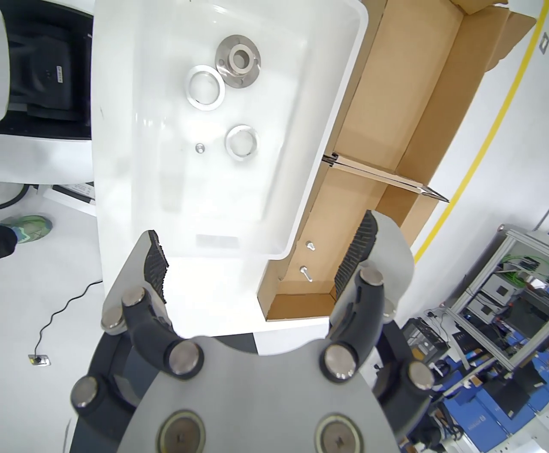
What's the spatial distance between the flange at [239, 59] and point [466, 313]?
351.3 cm
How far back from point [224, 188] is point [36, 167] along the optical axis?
18.3 cm
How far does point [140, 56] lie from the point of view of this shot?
22.3 cm
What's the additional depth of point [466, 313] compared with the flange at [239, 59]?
208.5 cm
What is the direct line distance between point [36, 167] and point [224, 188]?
56.7 cm
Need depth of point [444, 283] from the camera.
223.7 cm
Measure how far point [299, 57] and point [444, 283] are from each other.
296.9 cm
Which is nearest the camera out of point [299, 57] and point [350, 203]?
point [299, 57]
